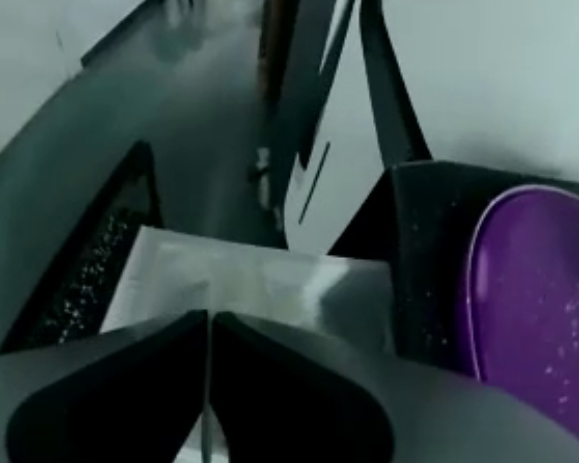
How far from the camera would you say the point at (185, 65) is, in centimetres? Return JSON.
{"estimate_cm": 162.1}

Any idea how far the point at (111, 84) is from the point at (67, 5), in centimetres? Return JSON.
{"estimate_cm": 56.2}

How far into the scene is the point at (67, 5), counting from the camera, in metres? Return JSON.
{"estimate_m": 1.173}

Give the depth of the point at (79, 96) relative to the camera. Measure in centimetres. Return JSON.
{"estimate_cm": 132.9}

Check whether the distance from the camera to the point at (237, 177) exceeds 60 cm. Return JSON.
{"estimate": true}

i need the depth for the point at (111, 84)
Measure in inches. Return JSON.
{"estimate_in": 56.2}

